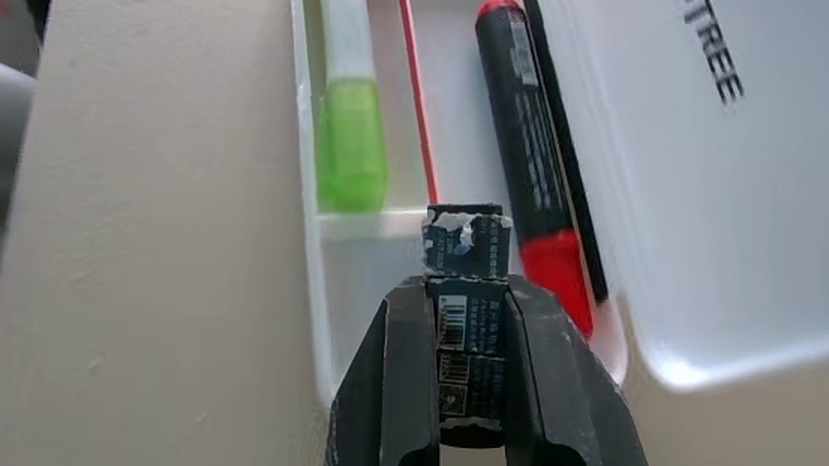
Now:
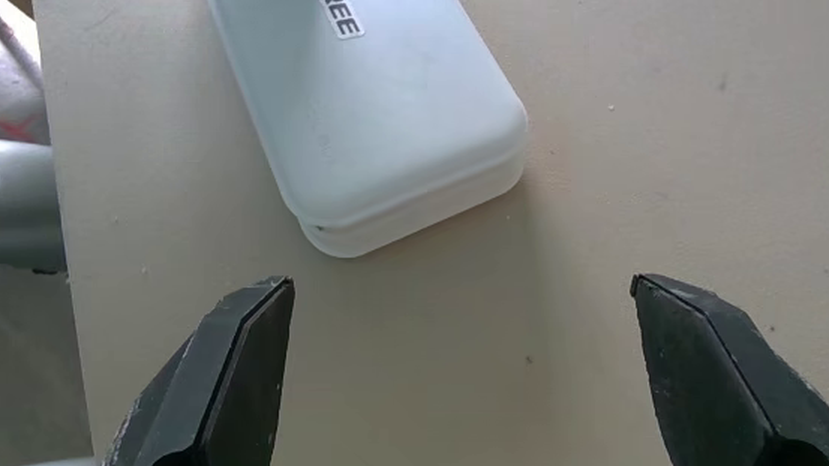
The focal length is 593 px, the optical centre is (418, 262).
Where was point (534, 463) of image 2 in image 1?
out of view
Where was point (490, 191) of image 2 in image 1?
hidden
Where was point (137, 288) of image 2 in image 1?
[84, 388]
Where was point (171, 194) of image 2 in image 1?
[167, 269]
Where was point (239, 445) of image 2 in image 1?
on the gripper
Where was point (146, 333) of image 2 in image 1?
[77, 459]
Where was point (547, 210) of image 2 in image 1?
hidden
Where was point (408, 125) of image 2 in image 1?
hidden
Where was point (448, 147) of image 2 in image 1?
hidden
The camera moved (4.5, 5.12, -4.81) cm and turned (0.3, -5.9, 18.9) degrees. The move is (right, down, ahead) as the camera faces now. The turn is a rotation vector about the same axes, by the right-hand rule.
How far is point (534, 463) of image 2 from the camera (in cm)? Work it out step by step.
Match in image 1: out of view, so can't triangulate
Depth ≈ 18.2 cm
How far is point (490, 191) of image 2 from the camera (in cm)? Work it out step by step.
Match in image 1: hidden, so can't triangulate
Depth ≈ 21.6 cm
